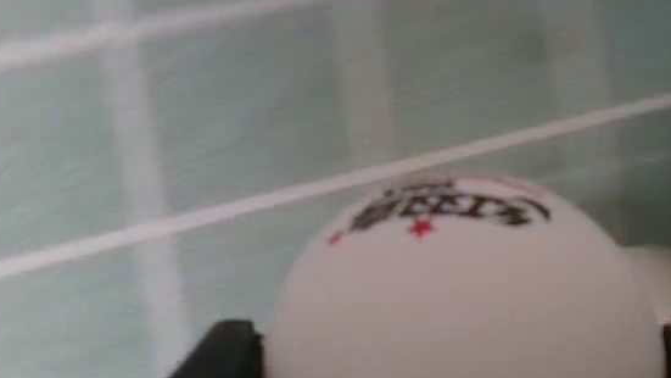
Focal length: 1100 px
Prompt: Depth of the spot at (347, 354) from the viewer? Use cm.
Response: 10.7 centimeters

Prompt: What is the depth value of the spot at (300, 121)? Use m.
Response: 0.220 meters

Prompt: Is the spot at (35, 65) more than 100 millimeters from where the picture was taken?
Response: yes

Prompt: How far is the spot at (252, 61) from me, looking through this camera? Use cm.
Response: 21.7 centimeters

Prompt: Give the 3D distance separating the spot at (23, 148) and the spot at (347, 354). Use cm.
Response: 12.4 centimeters

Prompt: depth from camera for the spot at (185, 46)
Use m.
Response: 0.215 meters

